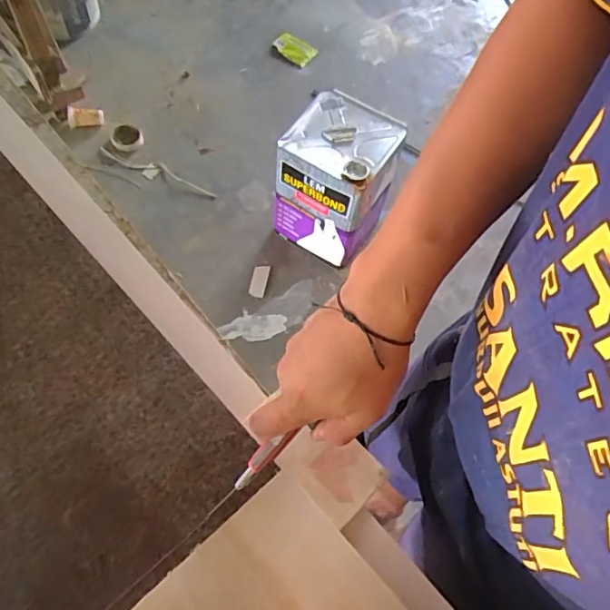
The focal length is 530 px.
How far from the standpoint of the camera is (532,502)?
27.9 cm

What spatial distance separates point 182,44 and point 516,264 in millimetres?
1793

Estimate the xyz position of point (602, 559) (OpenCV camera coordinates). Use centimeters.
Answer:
(12.2, 10.5, 22.0)

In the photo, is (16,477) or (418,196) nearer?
(418,196)

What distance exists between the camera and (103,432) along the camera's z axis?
40.8 cm

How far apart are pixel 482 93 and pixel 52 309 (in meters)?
0.375

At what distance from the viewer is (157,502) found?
1.268ft

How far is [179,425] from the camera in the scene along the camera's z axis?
41.3 cm

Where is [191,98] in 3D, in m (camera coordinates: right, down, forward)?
(-0.355, -0.649, 1.674)

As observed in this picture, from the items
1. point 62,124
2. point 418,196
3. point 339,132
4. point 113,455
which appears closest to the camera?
point 418,196

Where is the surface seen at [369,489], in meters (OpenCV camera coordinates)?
(0.049, 0.139, 0.402)

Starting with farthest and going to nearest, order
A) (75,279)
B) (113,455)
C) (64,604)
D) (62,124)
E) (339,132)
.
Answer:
(62,124)
(339,132)
(75,279)
(113,455)
(64,604)

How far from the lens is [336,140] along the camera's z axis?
3.985 ft

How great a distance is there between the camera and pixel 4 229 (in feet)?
1.624

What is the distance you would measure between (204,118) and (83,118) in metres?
0.351

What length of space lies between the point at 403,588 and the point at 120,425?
240 millimetres

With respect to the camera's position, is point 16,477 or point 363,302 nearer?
point 363,302

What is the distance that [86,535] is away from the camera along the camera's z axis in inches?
14.73

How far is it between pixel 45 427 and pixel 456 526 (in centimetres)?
34.3

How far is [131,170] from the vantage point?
1.533 meters

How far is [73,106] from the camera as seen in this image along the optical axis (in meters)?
1.542

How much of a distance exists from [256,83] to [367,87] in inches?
14.83

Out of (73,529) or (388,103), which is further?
(388,103)
